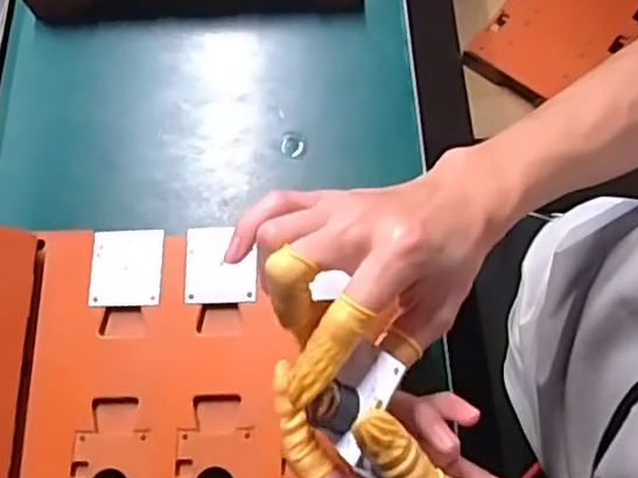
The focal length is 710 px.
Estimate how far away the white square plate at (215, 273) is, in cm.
44.9
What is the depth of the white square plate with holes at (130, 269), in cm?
45.1
